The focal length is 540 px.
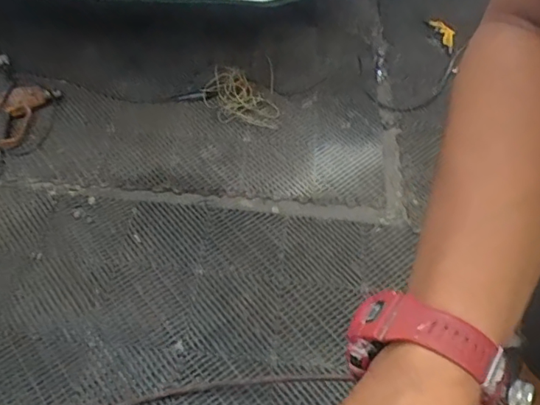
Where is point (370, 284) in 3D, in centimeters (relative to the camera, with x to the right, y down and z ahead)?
(25.0, 20.3, 133.9)

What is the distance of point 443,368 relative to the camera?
248 millimetres

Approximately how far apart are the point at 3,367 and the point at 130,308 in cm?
28.6

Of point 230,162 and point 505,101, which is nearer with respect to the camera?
point 505,101

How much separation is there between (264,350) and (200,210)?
42.4 centimetres

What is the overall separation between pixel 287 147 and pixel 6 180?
77.9 cm

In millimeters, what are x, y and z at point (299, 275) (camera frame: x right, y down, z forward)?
(73, 179, 1337)

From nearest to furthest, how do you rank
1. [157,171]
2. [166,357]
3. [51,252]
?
[166,357]
[51,252]
[157,171]

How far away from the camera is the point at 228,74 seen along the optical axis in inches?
66.33

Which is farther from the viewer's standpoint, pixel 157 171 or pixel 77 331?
pixel 157 171

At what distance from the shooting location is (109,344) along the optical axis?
3.938 feet

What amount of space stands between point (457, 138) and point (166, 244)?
1.124 m

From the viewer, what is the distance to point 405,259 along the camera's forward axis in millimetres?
1372

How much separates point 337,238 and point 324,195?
155 millimetres

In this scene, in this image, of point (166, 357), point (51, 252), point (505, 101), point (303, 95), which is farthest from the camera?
point (303, 95)

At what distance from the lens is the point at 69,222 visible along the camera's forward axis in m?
1.400

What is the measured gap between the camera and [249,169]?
1.540 m

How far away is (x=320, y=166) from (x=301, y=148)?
85 millimetres

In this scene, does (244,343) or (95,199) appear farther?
(95,199)

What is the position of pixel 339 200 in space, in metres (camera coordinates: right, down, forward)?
(0.193, -0.005, 1.511)

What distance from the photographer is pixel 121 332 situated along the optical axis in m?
1.219

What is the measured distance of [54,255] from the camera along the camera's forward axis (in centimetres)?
132.2

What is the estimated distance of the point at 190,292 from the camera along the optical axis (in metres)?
1.290
